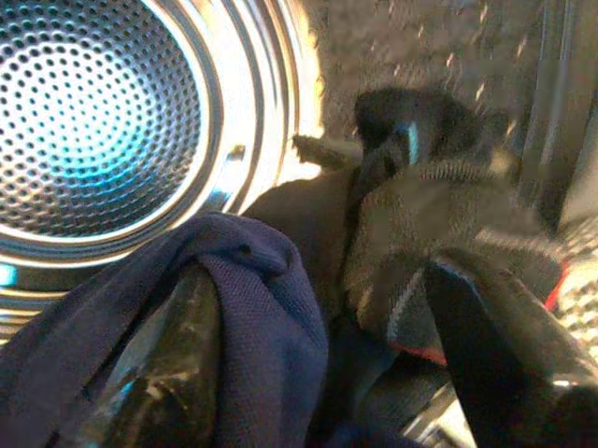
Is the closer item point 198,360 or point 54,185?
point 198,360

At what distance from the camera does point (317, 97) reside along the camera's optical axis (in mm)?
513

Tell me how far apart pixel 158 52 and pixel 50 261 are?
0.288m

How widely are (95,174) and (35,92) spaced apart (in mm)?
107

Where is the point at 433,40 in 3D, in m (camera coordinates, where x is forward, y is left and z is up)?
(0.362, -0.125, 0.175)

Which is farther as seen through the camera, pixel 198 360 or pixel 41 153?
pixel 41 153

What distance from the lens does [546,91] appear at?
25.7cm

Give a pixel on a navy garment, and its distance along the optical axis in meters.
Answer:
(253, 299), 0.082 meters

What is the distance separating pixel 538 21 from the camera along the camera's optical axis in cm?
26.1

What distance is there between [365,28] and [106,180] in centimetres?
36.7

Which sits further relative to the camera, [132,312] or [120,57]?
[120,57]

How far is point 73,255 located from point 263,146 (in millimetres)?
279

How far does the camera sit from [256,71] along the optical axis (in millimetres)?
500

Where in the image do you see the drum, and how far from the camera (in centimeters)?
(103, 121), 46.2 centimeters

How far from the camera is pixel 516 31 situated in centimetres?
28.0

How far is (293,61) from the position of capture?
497mm

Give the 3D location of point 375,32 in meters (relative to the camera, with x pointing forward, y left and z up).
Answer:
(0.432, -0.083, 0.218)

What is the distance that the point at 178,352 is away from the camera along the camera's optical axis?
60mm

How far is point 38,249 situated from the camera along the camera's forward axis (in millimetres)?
454
